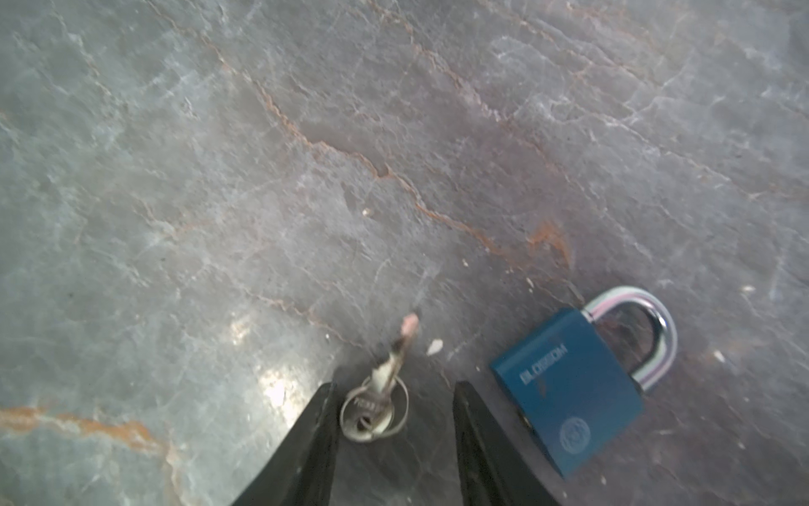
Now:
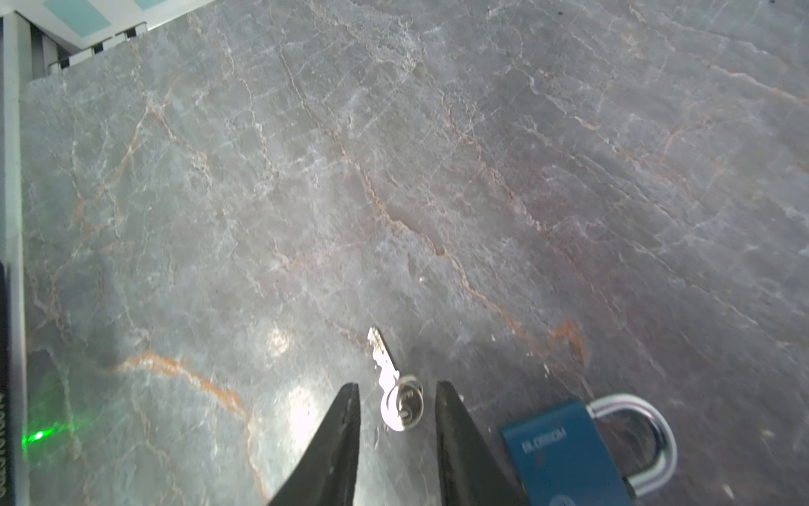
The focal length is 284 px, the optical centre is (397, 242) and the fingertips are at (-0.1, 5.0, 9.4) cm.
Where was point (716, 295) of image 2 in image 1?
[690, 158]
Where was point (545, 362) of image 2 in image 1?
[527, 275]
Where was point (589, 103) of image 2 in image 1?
out of view
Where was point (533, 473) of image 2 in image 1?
[537, 403]
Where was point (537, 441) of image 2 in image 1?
[536, 367]
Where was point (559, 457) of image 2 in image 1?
[563, 377]
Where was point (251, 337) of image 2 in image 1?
[142, 345]
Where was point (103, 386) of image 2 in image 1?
out of view
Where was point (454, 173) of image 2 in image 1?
[383, 66]
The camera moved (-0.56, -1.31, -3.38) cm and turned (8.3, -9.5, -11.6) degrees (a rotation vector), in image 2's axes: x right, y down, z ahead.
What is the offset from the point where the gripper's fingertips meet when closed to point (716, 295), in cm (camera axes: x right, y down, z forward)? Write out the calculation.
Same point in image 1: (690, 158)
Lens distortion: small
Without the rotation = (690, 158) rotated by (-8.3, 9.5, 11.6) degrees = (810, 265)
Disparity in x = 810 - 716 = 94 px
Pixels from centre = 810 - 397 = 413 px
Depth = (focal length · move right - pixels from centre · move ahead) / disparity = (284 · (-0.56) - 413 · (-3.38)) / 94 = (-159.04 - (-1395.94)) / 94 = 1236.9 / 94 = 13.2 cm
Right of the camera ≈ 14.9 cm
Down from the camera ≈ 2.3 cm
From the fingertips = (right, down, depth) - fingertips = (14.9, 2.3, 13.2) - (-0.1, 5.0, 9.4) = (15.0, -2.7, 3.8) cm
Between the fingers? no
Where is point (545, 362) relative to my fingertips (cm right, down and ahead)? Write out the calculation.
Same point in image 1: (527, 275)
Lens distortion: small
Without the rotation = (527, 275) rotated by (-8.3, 9.5, 11.6) degrees = (580, 358)
Disparity in x = 580 - 545 = 35 px
Pixels from centre = 580 - 397 = 183 px
Depth = (focal length · move right - pixels from centre · move ahead) / disparity = (284 · (-0.56) - 183 · (-3.38)) / 35 = (-159.04 - (-618.54)) / 35 = 459.5 / 35 = 13.1 cm
Right of the camera ≈ 6.8 cm
Down from the camera ≈ 5.2 cm
From the fingertips = (right, down, depth) - fingertips = (6.8, 5.2, 13.1) - (-0.1, 5.0, 9.4) = (6.9, 0.2, 3.7) cm
Between the fingers? no
